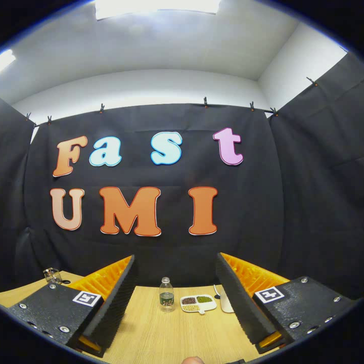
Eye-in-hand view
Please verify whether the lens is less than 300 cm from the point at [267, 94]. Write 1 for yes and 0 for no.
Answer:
1
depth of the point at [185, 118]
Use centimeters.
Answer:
105.7
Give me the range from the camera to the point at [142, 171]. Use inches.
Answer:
35.7
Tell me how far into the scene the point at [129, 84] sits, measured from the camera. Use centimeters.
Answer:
182.3
